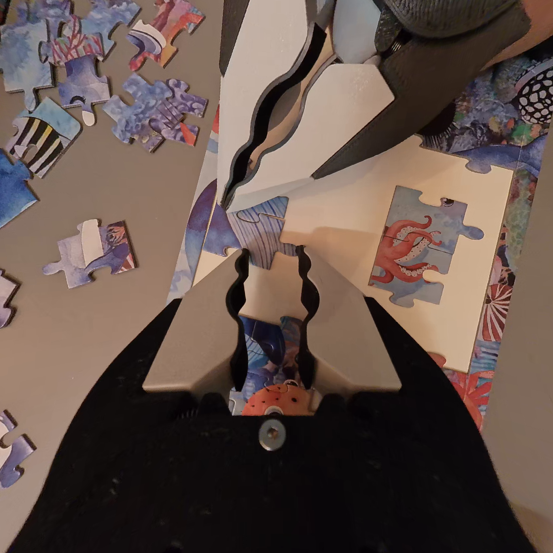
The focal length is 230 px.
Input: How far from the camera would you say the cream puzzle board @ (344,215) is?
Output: 6.1 inches
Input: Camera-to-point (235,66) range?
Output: 3.7 inches
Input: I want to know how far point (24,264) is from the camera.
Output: 6.3 inches
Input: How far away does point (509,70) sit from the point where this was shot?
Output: 6.1 inches
